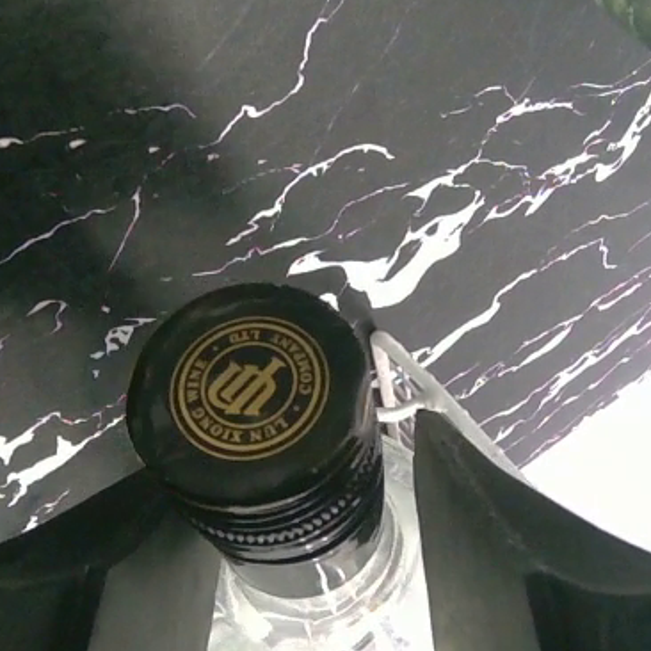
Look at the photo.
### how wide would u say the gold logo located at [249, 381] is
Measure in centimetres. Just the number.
2.1

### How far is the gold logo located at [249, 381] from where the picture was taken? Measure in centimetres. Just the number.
9.5

